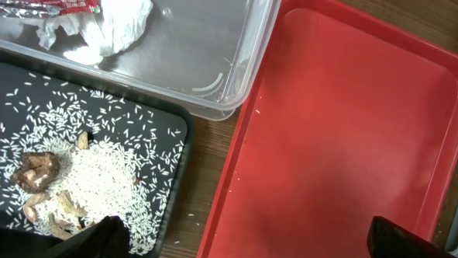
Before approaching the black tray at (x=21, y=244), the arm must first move 23 cm to the left and 14 cm down.
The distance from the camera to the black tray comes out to 26 cm.
